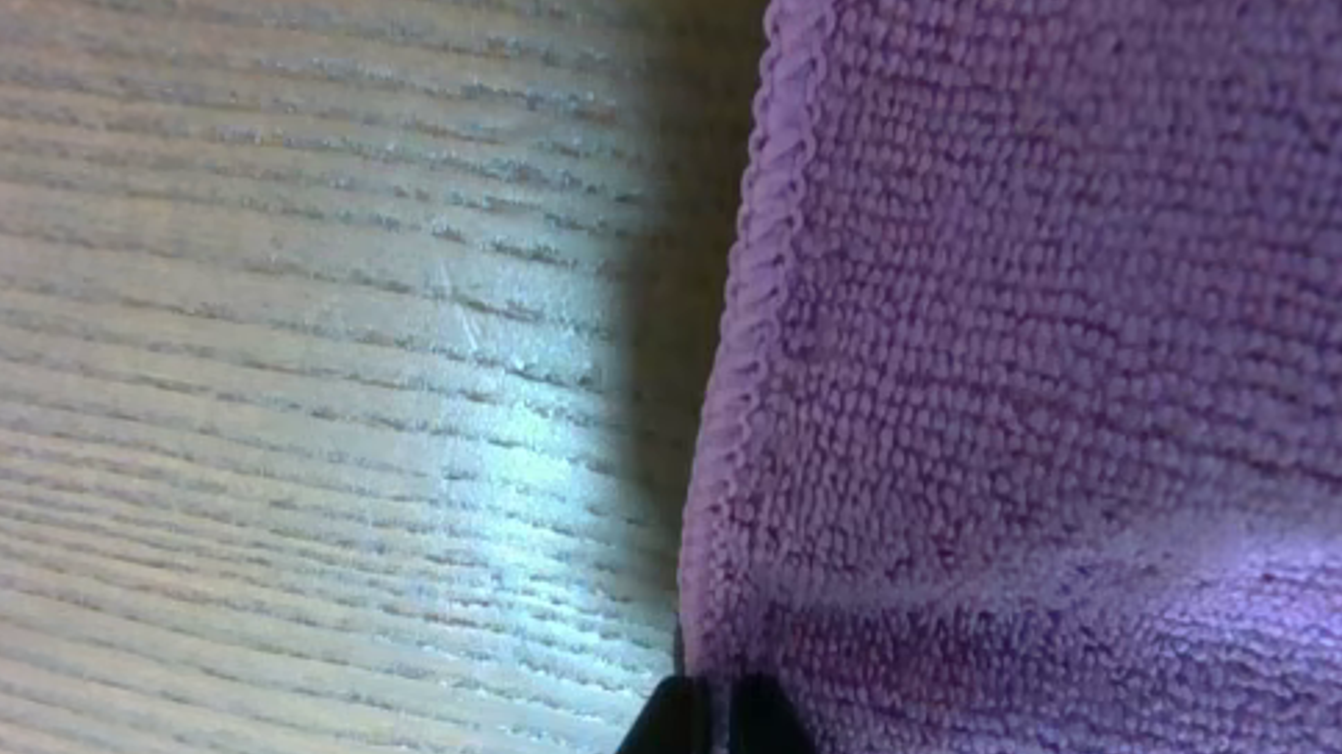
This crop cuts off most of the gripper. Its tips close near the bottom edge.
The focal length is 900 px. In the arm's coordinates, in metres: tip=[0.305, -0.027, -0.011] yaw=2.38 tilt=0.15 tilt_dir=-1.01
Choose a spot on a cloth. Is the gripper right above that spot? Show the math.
Cloth: at (1138, 544)
Spot straight below the gripper: (702, 721)
Gap right in the image ≈ 0.037 m
Gap up in the image ≈ 0.027 m
Image right, in the arm's axes = (cos(yaw), sin(yaw)) = (cos(2.38), sin(2.38)) = (-0.724, 0.690)
Image up, in the arm's axes = (-sin(yaw), cos(yaw)) = (-0.690, -0.724)
Move = gap right × image right + gap up × image up = 0.037 × (-0.724, 0.690) + 0.027 × (-0.690, -0.724) = (-0.045, 0.006) m
New position = tip + move = (0.305, -0.027) + (-0.045, 0.006) = (0.260, -0.021) m
Length of the move = √((-0.045)² + 0.006²) = 0.045 m
Lined up (within 0.02 m)? 0.045 ≥ 0.02, so no
